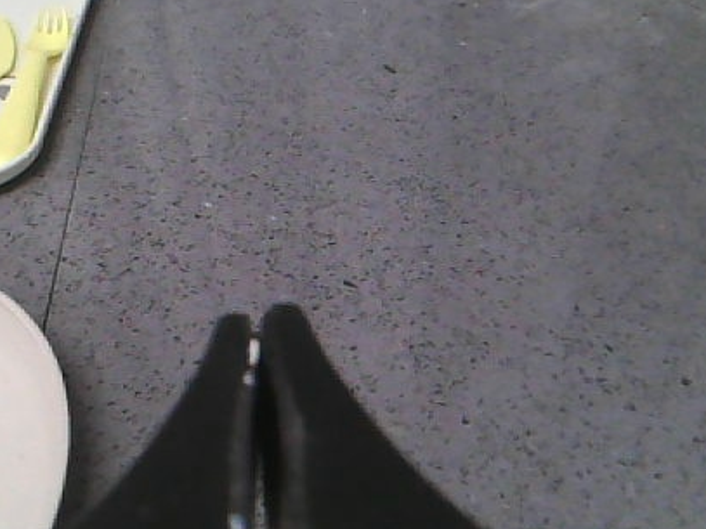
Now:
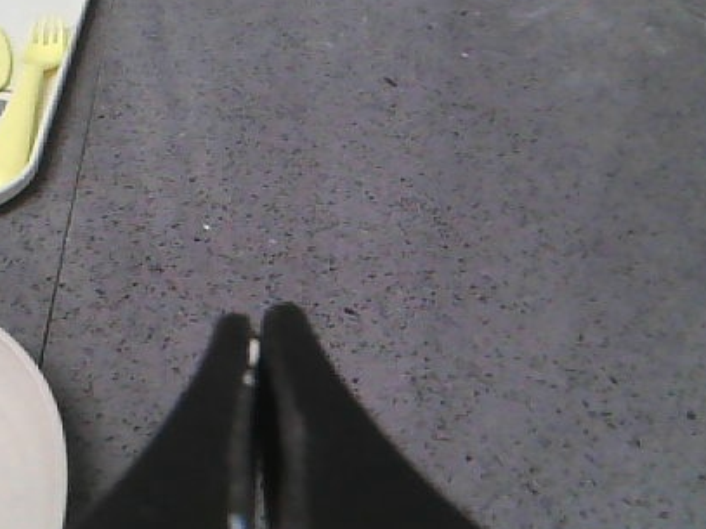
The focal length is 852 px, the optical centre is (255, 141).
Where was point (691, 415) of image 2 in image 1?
[685, 381]
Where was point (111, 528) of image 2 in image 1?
on the gripper
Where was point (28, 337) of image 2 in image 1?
[31, 307]
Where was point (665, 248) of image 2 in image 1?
[660, 225]
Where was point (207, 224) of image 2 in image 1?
[208, 202]
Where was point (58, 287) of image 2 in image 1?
[60, 260]
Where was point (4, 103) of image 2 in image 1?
[8, 88]
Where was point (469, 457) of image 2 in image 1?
[466, 420]
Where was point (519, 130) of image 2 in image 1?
[516, 115]
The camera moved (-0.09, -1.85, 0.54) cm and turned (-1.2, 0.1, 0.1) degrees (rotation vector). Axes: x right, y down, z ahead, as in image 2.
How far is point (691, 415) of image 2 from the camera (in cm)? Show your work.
In image 1: (685, 381)
Lens distortion: small
Without the rotation = (685, 381) rotated by (1.2, -0.1, -0.1) degrees = (681, 361)
Parallax in y = 361 − 415 = -54 px
Pixels from centre = 361 − 141 = 220 px
Depth = (focal length × move down − pixels from centre × move ahead) / parallax = (852 × (-1.85) − 220 × 0.54) / (-54) = (-1576.2 − 118.8) / (-54) = -1695 / (-54) = 31.4 cm
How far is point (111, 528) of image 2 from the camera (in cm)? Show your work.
In image 1: it moves with the camera, so can't triangulate
Depth by eye ≈ 6.8 cm
